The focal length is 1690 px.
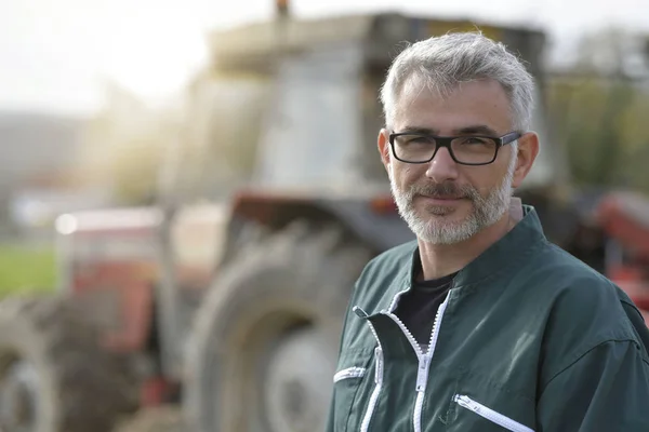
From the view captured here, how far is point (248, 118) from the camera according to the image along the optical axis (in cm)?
906

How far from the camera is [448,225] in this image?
3036mm

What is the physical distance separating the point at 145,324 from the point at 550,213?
3771mm

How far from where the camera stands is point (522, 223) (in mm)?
3012

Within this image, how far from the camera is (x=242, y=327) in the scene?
8.08 meters

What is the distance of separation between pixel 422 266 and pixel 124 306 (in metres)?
8.12

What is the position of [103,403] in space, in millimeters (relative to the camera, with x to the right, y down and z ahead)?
(-1347, 1143, 10313)

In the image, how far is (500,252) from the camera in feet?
9.65

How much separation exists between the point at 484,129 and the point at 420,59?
185 millimetres

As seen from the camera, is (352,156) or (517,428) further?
(352,156)

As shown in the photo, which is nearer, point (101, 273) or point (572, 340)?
point (572, 340)

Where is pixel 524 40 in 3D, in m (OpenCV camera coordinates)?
(1.02, -0.90, 8.68)

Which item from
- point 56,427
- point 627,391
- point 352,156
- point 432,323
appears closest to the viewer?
point 627,391

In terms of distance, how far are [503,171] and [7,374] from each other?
849cm

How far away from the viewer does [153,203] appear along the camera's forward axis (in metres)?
11.4

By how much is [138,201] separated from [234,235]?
20.6ft

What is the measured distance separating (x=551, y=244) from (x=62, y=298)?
332 inches

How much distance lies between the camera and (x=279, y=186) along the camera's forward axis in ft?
27.1

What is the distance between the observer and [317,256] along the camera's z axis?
724 cm

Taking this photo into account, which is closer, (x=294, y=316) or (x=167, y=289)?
(x=294, y=316)

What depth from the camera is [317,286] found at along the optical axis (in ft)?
23.8

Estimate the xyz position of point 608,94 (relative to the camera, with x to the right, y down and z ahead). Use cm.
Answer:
(394, -169, 2352)

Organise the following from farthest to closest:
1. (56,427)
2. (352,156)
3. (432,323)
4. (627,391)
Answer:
(56,427) → (352,156) → (432,323) → (627,391)
